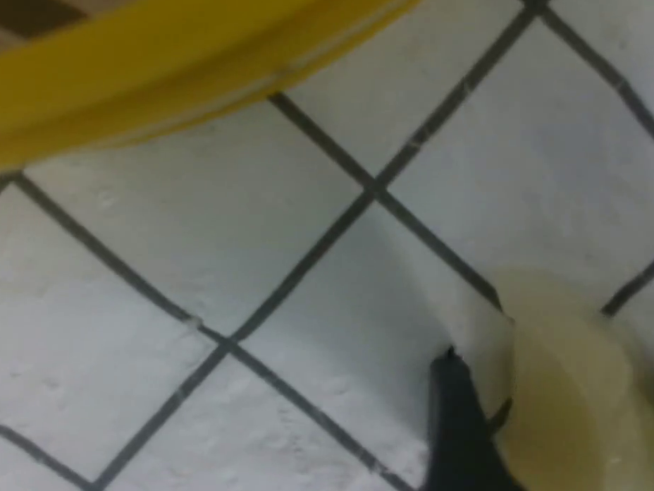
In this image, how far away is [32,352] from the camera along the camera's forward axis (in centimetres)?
12.2

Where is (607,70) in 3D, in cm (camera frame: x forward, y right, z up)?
(11.8, 5.1, 3.2)

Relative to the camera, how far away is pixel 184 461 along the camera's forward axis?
0.128m

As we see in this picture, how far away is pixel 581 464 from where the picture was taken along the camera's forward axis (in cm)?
11.8

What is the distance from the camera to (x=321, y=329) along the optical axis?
12.4 cm

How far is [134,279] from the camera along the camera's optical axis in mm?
120

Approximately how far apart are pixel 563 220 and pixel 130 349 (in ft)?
0.284

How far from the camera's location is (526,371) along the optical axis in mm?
122

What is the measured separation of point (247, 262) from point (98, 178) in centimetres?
3.1

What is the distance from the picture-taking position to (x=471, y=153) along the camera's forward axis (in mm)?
119

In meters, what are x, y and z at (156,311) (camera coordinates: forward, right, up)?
(0.122, -0.033, -0.013)

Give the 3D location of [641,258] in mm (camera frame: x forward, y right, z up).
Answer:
(126, 61, -3)

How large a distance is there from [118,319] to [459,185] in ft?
0.228

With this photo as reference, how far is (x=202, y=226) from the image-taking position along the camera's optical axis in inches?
4.68

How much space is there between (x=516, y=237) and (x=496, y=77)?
30 mm

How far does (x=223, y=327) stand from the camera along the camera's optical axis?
12.3 centimetres

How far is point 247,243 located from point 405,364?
1.56 inches

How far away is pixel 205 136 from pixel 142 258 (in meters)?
0.026
